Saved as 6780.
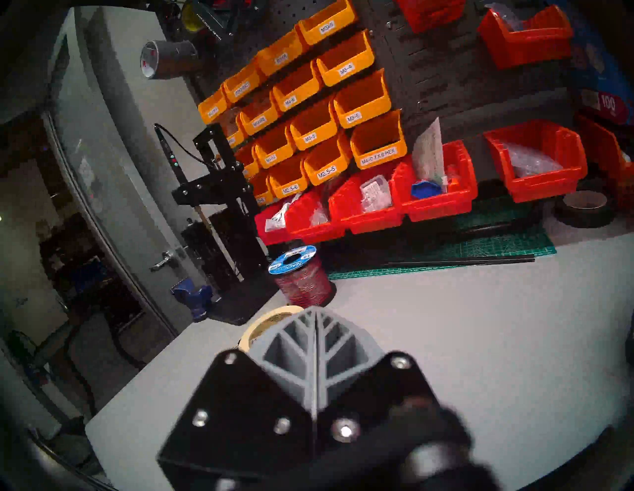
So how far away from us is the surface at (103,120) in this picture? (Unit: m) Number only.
0.798
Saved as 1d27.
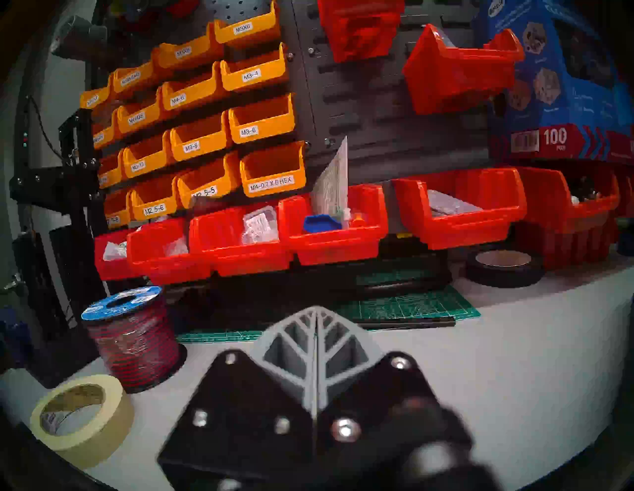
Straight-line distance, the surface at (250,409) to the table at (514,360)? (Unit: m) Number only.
0.224
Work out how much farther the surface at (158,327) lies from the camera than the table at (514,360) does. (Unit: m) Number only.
0.061
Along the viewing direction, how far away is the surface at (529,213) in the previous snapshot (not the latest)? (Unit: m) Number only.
0.366
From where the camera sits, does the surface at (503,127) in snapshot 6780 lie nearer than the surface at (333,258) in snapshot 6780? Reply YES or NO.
YES
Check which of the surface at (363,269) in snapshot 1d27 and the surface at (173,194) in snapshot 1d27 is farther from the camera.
surface at (363,269) in snapshot 1d27
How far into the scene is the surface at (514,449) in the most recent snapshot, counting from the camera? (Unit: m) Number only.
0.103
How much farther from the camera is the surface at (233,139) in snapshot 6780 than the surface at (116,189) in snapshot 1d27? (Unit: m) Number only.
0.133
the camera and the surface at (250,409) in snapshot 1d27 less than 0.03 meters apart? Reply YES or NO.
NO
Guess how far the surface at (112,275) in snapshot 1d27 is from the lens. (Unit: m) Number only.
0.306
